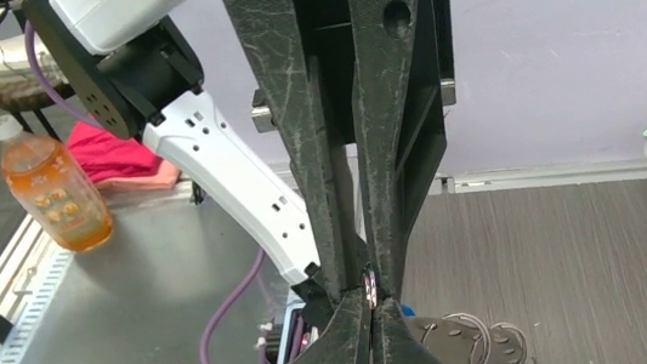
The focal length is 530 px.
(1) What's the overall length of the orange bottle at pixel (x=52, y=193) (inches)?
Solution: 7.9
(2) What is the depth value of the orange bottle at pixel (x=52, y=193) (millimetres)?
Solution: 677
